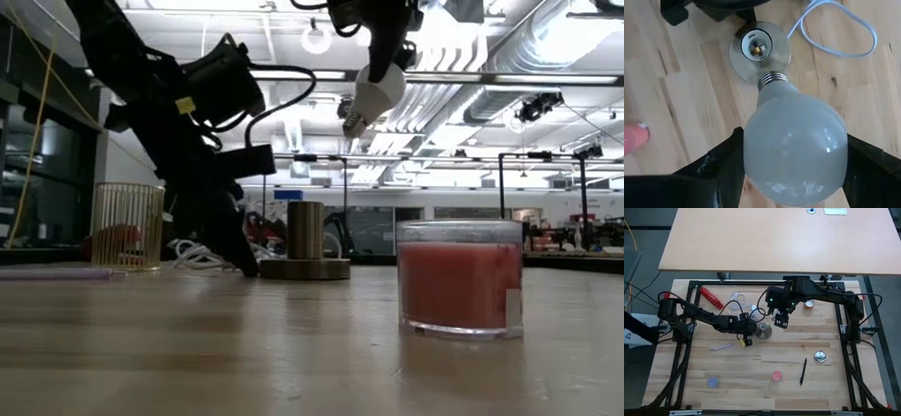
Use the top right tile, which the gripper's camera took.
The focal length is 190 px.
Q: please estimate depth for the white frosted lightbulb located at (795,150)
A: 8.2 cm
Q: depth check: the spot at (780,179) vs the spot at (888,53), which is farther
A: the spot at (888,53)
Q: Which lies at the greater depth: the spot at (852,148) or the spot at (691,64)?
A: the spot at (691,64)
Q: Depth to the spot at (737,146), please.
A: 8.2 cm
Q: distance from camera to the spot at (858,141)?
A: 8.3 cm
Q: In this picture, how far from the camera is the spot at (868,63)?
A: 30.3 cm
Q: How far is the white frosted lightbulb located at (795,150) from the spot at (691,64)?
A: 28.6 cm
